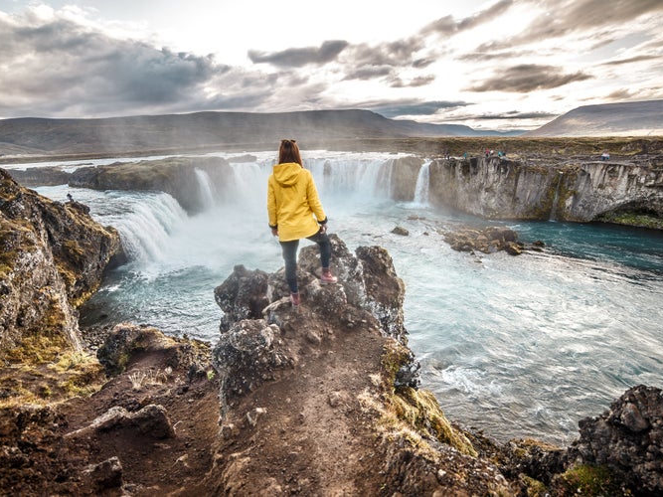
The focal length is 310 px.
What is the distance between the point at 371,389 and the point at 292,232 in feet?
11.3

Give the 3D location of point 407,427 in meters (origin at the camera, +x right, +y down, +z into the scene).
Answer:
(1.21, 2.87, 5.02)

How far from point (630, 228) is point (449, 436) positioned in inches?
1663

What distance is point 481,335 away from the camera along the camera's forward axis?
53.6 feet

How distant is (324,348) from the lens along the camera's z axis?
709 cm

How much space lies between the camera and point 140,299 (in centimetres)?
1939

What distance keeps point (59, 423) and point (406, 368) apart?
21.3ft

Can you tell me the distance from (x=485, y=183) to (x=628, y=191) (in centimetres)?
1446

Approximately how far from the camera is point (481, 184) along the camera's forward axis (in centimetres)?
4124

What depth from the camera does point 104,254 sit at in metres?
21.2

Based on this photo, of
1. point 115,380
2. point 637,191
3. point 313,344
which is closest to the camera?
point 313,344

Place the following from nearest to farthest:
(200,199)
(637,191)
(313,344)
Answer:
(313,344)
(637,191)
(200,199)

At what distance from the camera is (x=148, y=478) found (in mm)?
4781

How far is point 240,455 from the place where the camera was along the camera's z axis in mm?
4709

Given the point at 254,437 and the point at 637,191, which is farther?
the point at 637,191

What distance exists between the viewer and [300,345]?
692cm

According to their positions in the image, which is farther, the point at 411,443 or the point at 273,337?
the point at 273,337

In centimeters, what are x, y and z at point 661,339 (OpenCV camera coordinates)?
(1630, 449, 1552)

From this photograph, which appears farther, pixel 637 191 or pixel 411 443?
pixel 637 191

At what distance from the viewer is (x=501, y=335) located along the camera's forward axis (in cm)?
1627

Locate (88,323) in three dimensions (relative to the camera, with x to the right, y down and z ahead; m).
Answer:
(-12.74, 3.94, 16.40)

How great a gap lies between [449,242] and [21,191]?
3023cm

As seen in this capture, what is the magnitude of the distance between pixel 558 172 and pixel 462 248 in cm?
2021
